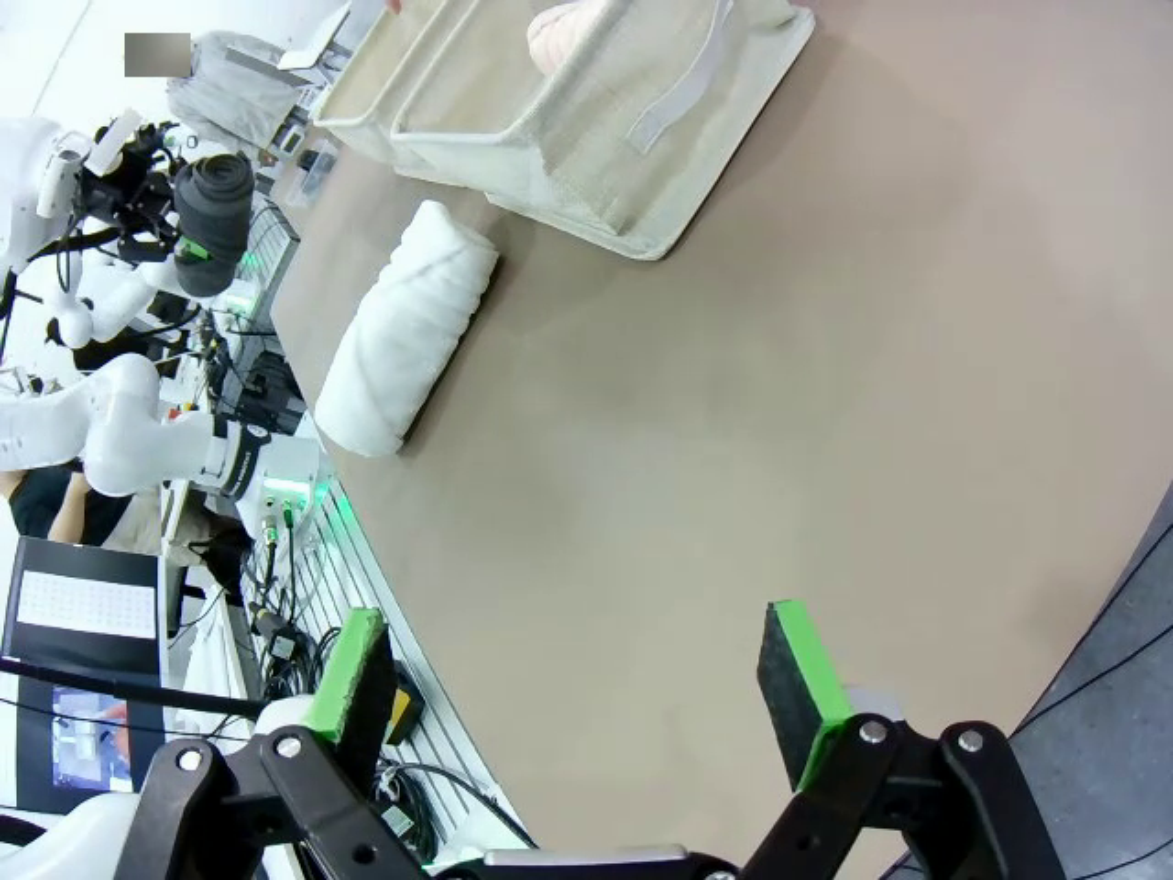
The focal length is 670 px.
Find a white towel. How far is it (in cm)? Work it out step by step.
Pixel: (404, 330)
Edge pixels: (357, 306), (450, 359)
Span in the image = √((450 - 357)² + (359 - 306)²) = 107 px
True span ≈ 9.0 cm
Distance from the camera = focal length × true span / span in the image = 670 × 9.0 / 107 = 56.4 cm
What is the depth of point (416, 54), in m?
0.510
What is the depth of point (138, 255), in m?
0.580
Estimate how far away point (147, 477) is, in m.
0.847
